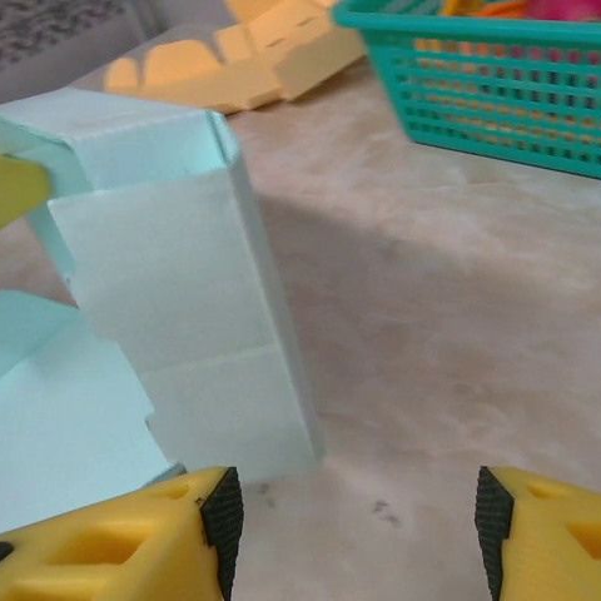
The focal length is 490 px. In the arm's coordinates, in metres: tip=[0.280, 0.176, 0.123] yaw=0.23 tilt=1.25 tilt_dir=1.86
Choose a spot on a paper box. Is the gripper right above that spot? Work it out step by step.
Paper box: at (152, 212)
Where the gripper would land: below the picture
Offset right in the picture ≈ -0.037 m
Offset up in the picture ≈ 0.046 m
Picture right, in the arm's axes = (cos(yaw), sin(yaw)) = (cos(0.23), sin(0.23)) = (0.974, 0.228)
Picture up, in the arm's axes = (-sin(yaw), cos(yaw)) = (-0.228, 0.974)
Move = offset right * picture right + offset up * picture up = -0.037 * (0.974, 0.228) + 0.046 * (-0.228, 0.974) = (-0.047, 0.036) m
New position = tip + move = (0.280, 0.176) + (-0.047, 0.036) = (0.233, 0.212) m
Distance to move = sqrt((-0.047)^2 + 0.036^2) = 0.059 m
Lined up (within 0.02 m)? 0.059 >= 0.02, so no
